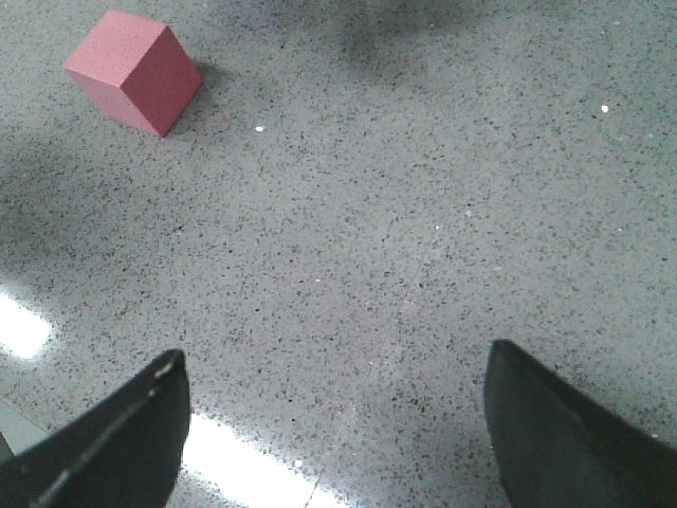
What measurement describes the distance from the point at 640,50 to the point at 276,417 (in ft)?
1.089

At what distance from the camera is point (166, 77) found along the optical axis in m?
0.386

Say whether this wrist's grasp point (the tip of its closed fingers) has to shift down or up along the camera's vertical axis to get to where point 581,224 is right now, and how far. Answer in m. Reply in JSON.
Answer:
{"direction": "up", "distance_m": 0.042}

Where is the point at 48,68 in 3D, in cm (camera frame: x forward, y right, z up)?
(47.2, -25.7, 15.6)

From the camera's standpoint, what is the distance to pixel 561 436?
8.2cm

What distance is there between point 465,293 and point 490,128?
0.117 metres

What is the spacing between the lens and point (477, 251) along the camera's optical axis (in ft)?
1.029

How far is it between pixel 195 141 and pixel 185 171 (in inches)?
1.07

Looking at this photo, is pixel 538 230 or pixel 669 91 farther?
pixel 669 91

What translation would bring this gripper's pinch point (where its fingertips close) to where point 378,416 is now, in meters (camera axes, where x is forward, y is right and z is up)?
(0.169, 0.021, -0.063)

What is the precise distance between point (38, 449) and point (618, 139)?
1.130 ft

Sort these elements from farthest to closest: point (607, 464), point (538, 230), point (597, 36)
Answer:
point (597, 36), point (538, 230), point (607, 464)

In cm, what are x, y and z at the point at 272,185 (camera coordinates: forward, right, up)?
(36.5, -4.4, 3.9)

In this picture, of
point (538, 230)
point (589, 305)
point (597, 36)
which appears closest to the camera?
point (589, 305)

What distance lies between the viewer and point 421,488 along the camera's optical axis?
26.7cm

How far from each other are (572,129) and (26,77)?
45.6cm

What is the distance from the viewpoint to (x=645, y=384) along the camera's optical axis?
0.265 m

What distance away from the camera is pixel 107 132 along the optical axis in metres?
0.421

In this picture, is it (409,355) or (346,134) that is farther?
(346,134)

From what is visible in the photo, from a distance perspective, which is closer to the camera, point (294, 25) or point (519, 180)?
point (519, 180)

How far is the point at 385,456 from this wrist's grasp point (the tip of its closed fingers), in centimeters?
18.1

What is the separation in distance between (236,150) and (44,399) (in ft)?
0.680

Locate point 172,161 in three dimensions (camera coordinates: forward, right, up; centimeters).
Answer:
(39.4, -12.2, 6.1)

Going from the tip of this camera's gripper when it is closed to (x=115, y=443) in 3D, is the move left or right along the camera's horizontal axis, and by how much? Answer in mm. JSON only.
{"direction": "left", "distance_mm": 36}

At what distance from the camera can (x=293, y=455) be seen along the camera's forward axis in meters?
0.287

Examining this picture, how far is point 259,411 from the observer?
301 millimetres

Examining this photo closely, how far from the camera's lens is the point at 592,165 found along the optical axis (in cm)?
32.1
